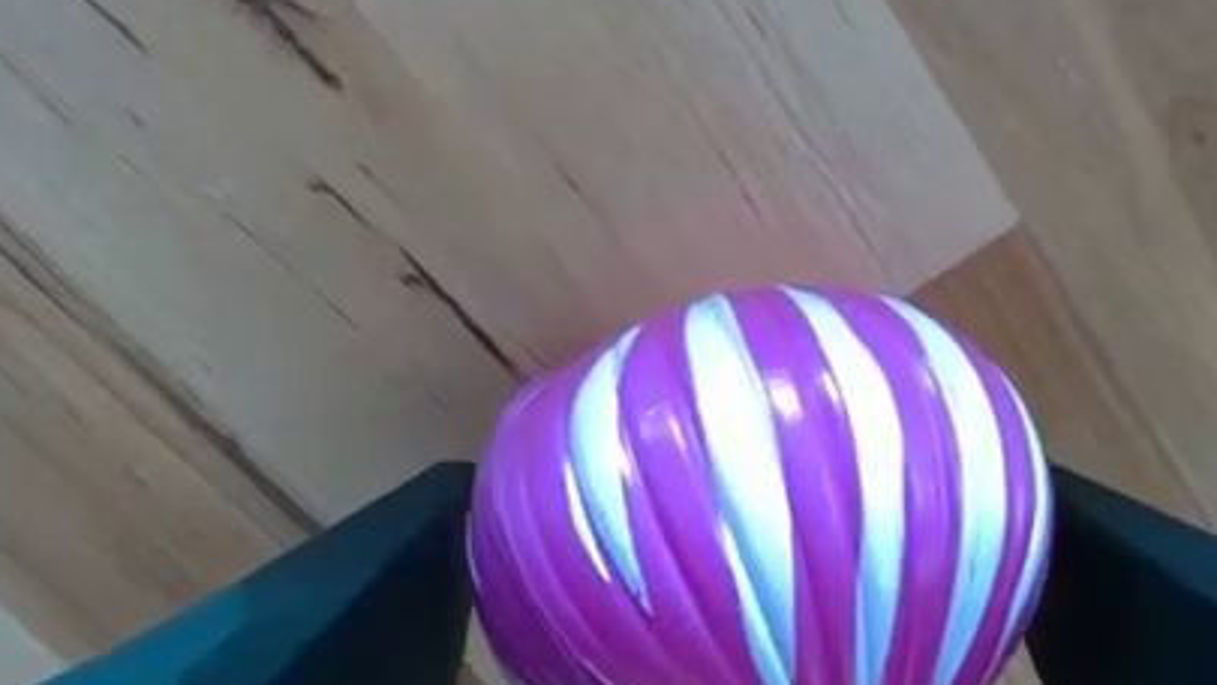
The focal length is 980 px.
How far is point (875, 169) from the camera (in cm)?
10.5
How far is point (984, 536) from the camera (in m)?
0.07
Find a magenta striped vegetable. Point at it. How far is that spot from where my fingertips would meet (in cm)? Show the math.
Where the fingertips would meet: pixel (743, 501), depth ≈ 10.9 cm
Magenta striped vegetable: pixel (764, 521), depth ≈ 7.1 cm
Forward = object depth - fingertip depth = 7.1 - 10.9 = -3.8 cm
Right of the fingertips ≈ -0.2 cm
Down from the fingertips ≈ -0.5 cm
Total distance = √(forward² + right² + down²) = √((-3.8)² + (-0.2)² + (-0.5)²) = 3.8 cm
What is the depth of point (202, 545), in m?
0.12
